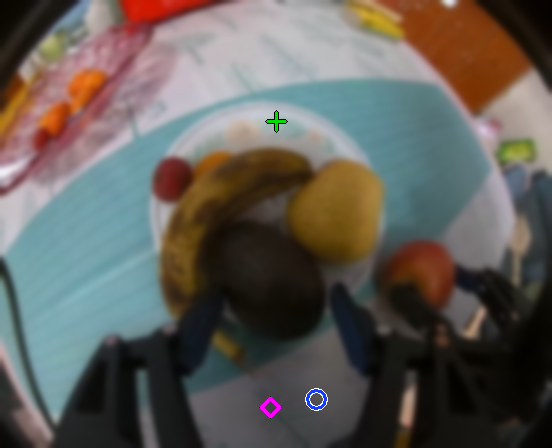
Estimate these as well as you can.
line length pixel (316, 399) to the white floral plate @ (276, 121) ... 10 inches.
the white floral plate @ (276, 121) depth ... 7 inches.
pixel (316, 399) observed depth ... 5 inches.
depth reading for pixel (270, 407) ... 5 inches.
